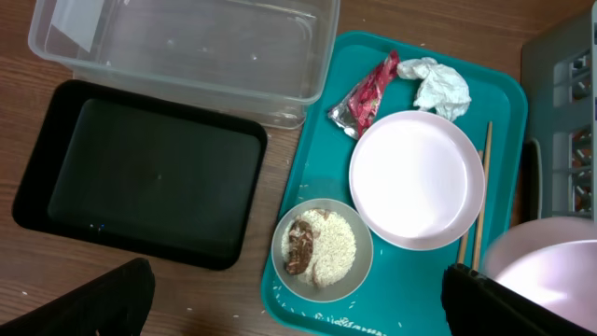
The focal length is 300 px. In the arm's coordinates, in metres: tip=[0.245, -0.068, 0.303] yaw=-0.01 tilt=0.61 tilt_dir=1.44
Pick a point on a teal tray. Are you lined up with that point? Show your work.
Teal tray: pixel (393, 307)
Going straight down, the gripper lands at: (278, 231)
Offset right in the image ≈ 0.153 m
Offset up in the image ≈ -0.098 m
Image right, in the arm's axes = (cos(yaw), sin(yaw)) = (cos(-0.01), sin(-0.01)) = (1.000, -0.010)
Image up, in the arm's axes = (-sin(yaw), cos(yaw)) = (0.010, 1.000)
Move = offset right × image right + offset up × image up = 0.153 × (1.000, -0.010) + (-0.098) × (0.010, 1.000) = (0.152, -0.100) m
Goal = tip + move = (0.245, -0.068) + (0.152, -0.100) = (0.397, -0.168) m
Distance to move = √(0.152² + (-0.100)²) = 0.182 m
Lined up (within 0.02 m)? 0.182 ≥ 0.02, so no
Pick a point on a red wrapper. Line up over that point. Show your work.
Red wrapper: pixel (361, 102)
Going straight down, the gripper lands at: (278, 231)
Offset right in the image ≈ 0.108 m
Offset up in the image ≈ 0.170 m
Image right, in the arm's axes = (cos(yaw), sin(yaw)) = (cos(-0.01), sin(-0.01)) = (1.000, -0.010)
Image up, in the arm's axes = (-sin(yaw), cos(yaw)) = (0.010, 1.000)
Move = offset right × image right + offset up × image up = 0.108 × (1.000, -0.010) + 0.170 × (0.010, 1.000) = (0.110, 0.169) m
Goal = tip + move = (0.245, -0.068) + (0.110, 0.169) = (0.355, 0.101) m
Distance to move = √(0.110² + 0.169²) = 0.202 m
Lined up to begin with (within 0.02 m)? 0.202 ≥ 0.02, so no
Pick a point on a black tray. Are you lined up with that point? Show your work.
Black tray: pixel (140, 181)
Going straight down, the gripper lands at: (278, 231)
Offset right in the image ≈ -0.180 m
Offset up in the image ≈ 0.060 m
Image right, in the arm's axes = (cos(yaw), sin(yaw)) = (cos(-0.01), sin(-0.01)) = (1.000, -0.010)
Image up, in the arm's axes = (-sin(yaw), cos(yaw)) = (0.010, 1.000)
Move = offset right × image right + offset up × image up = -0.180 × (1.000, -0.010) + 0.060 × (0.010, 1.000) = (-0.179, 0.062) m
Goal = tip + move = (0.245, -0.068) + (-0.179, 0.062) = (0.066, -0.006) m
Distance to move = √((-0.179)² + 0.062²) = 0.189 m
Lined up (within 0.02 m)? 0.189 ≥ 0.02, so no
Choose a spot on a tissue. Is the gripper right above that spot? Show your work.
Tissue: pixel (442, 93)
Going straight down, the gripper lands at: (278, 231)
Offset right in the image ≈ 0.214 m
Offset up in the image ≈ 0.182 m
Image right, in the arm's axes = (cos(yaw), sin(yaw)) = (cos(-0.01), sin(-0.01)) = (1.000, -0.010)
Image up, in the arm's axes = (-sin(yaw), cos(yaw)) = (0.010, 1.000)
Move = offset right × image right + offset up × image up = 0.214 × (1.000, -0.010) + 0.182 × (0.010, 1.000) = (0.216, 0.180) m
Goal = tip + move = (0.245, -0.068) + (0.216, 0.180) = (0.461, 0.112) m
Distance to move = √(0.216² + 0.180²) = 0.281 m
Lined up (within 0.02 m)? 0.281 ≥ 0.02, so no
